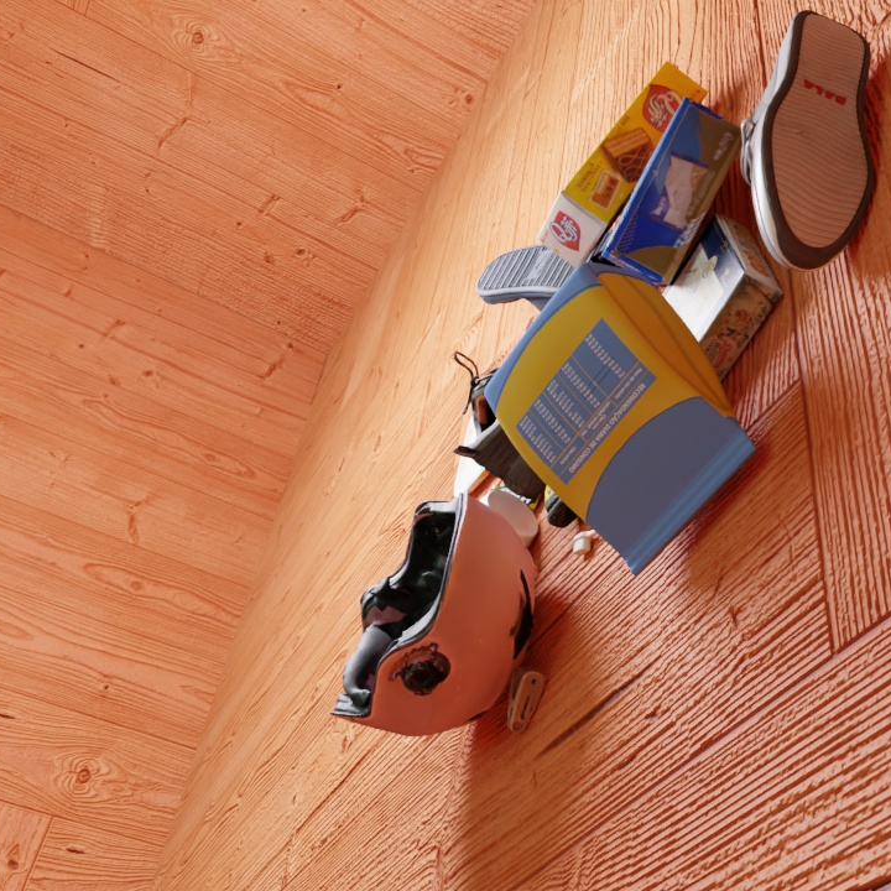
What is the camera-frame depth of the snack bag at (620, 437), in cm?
91.5
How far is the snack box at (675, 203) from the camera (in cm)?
111.0
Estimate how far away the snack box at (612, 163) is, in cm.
127.3
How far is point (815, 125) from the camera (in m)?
0.886
